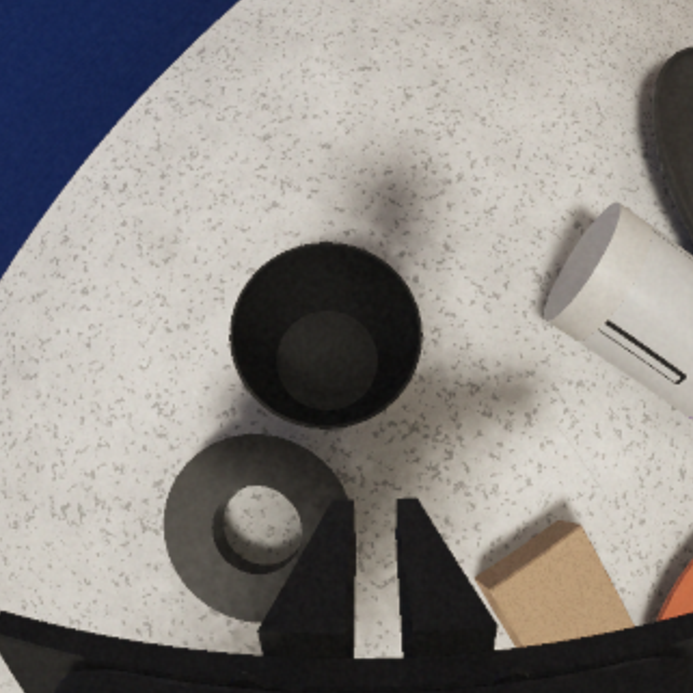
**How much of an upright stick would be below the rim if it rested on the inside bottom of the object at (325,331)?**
4 centimeters

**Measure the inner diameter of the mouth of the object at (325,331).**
6 centimeters

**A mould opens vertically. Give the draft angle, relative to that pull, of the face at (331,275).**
13 deg

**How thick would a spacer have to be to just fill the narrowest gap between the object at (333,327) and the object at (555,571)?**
8 centimeters

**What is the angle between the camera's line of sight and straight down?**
14 deg

